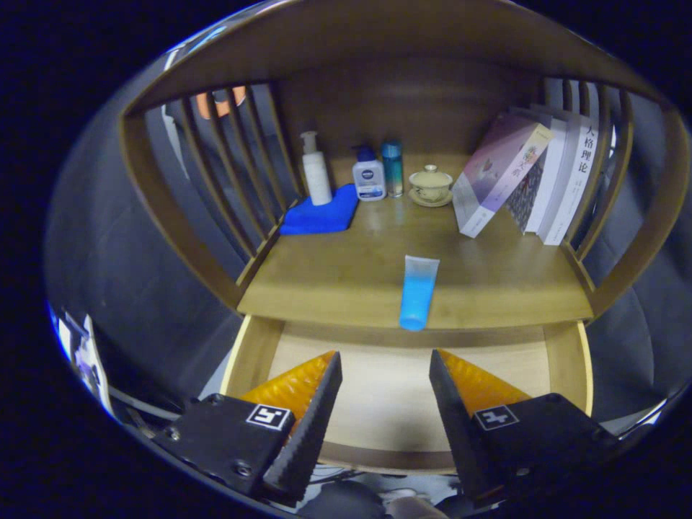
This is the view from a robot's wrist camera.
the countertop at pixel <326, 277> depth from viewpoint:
34 centimetres
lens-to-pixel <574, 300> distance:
20 centimetres
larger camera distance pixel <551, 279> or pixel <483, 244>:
Pixel <483, 244>
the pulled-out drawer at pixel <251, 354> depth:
32 centimetres
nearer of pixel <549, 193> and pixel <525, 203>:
Pixel <549, 193>
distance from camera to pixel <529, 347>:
27 centimetres
